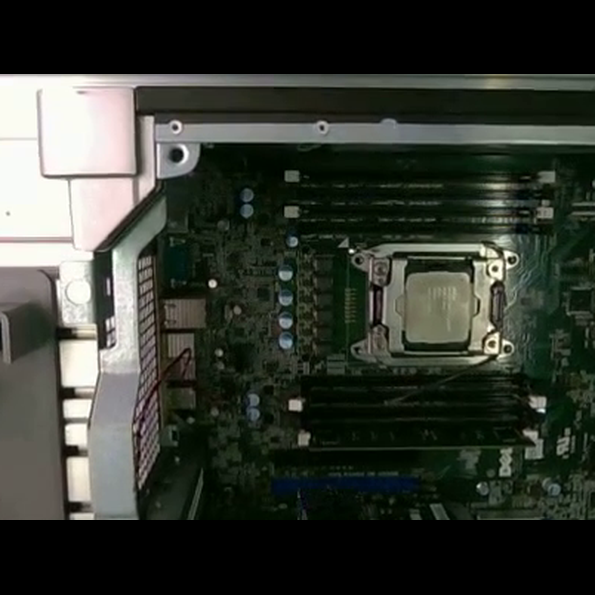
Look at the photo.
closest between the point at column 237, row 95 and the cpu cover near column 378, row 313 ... the point at column 237, row 95
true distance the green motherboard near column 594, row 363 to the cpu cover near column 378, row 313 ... 5.6 inches
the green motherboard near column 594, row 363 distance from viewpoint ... 14.6 inches
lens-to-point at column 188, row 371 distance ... 13.6 inches
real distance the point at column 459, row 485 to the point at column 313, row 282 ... 6.4 inches
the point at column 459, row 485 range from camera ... 15.0 inches
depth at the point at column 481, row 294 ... 14.0 inches
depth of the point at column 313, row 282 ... 14.0 inches
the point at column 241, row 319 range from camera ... 14.1 inches
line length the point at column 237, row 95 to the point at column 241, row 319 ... 7.2 inches
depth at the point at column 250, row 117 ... 7.7 inches
